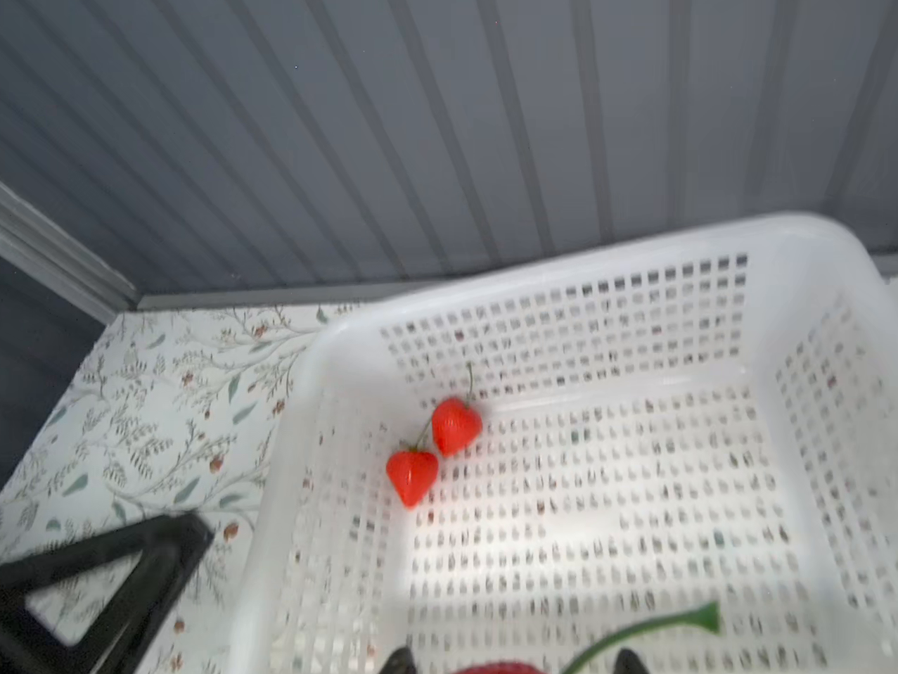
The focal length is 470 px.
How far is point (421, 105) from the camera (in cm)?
34.5
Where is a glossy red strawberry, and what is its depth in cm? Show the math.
Location: (411, 468)
Edge pixels: (393, 486), (437, 461)
Apparent size = sqrt((437 - 393)**2 + (486 - 461)**2) = 51 px
Physical size ~ 3.6 cm
Depth = focal length * physical size / apparent size = 470 * 3.6 / 51 = 33.2 cm
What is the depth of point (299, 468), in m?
0.295
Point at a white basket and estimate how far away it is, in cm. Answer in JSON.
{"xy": [726, 444], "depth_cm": 32.6}
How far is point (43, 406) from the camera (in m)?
0.566
